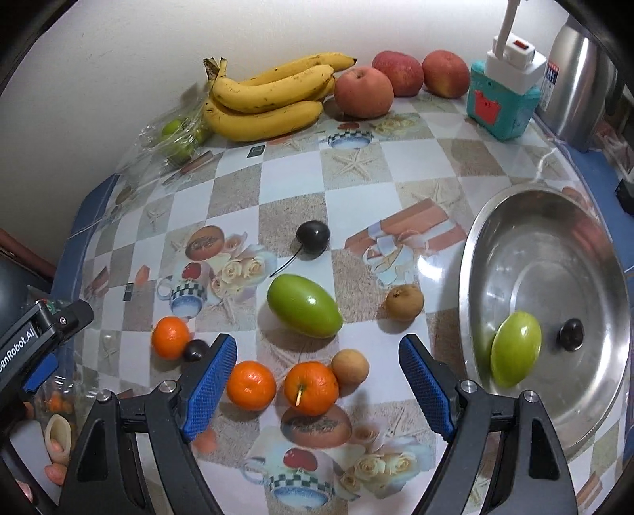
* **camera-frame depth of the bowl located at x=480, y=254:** 150 mm.
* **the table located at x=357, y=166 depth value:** 225 mm.
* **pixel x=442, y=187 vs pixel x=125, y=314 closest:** Pixel x=442, y=187.
